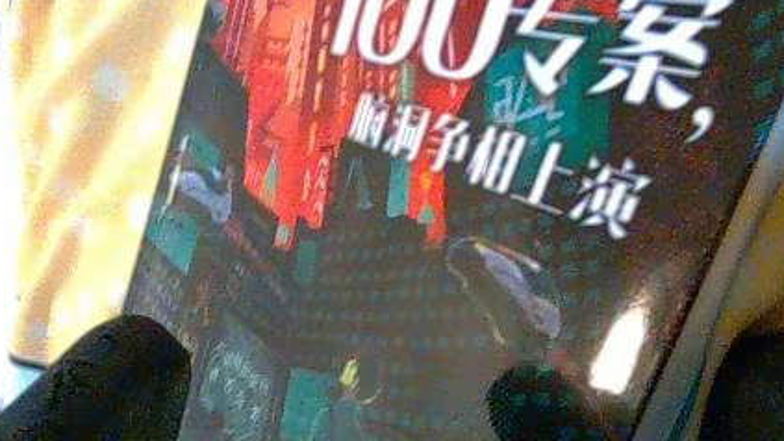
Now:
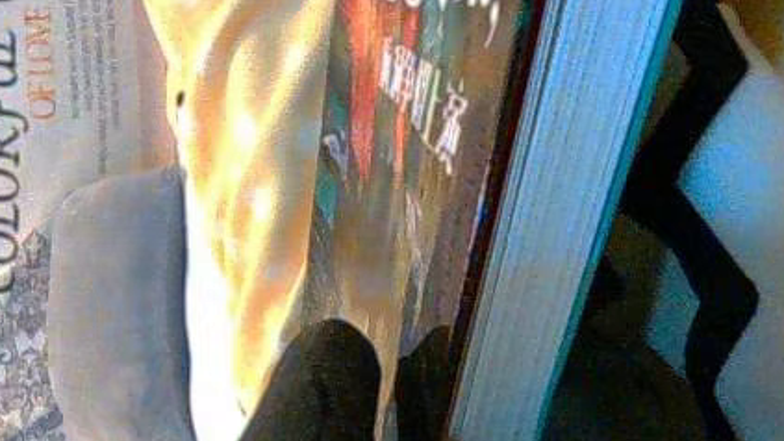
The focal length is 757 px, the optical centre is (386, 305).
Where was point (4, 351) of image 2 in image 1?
out of view
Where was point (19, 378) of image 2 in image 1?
out of view
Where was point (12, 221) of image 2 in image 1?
out of view
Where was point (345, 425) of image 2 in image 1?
on the gripper
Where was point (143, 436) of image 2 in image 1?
out of view
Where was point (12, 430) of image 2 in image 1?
out of view
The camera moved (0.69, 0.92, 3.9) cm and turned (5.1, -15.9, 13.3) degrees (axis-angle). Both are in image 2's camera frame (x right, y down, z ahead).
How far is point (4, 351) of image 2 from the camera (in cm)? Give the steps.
Match in image 1: out of view, so can't triangulate
Estimated depth ≈ 106.4 cm
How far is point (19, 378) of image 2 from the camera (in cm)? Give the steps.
Match in image 1: out of view, so can't triangulate
Estimated depth ≈ 106.5 cm
